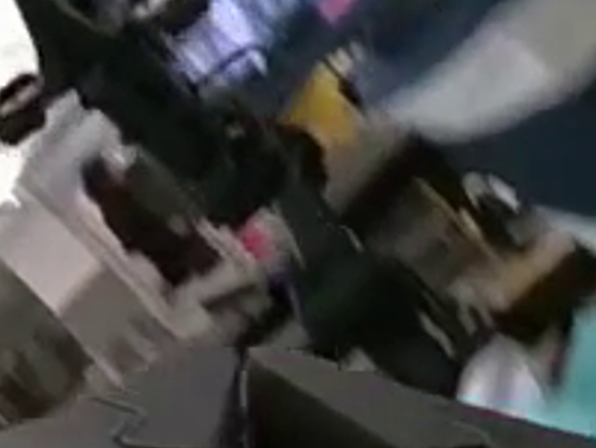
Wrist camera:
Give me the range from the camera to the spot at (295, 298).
Roughly 0.807 m
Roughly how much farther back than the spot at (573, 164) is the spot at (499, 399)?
Roughly 0.345 m
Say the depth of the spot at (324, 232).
Roughly 0.829 m
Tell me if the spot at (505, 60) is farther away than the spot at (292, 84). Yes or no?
No
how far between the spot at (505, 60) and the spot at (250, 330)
Roughly 0.997 m
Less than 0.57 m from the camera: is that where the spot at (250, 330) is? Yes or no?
No
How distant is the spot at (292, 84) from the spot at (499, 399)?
Roughly 0.690 m
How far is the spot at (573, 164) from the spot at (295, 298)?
Roughly 0.473 m
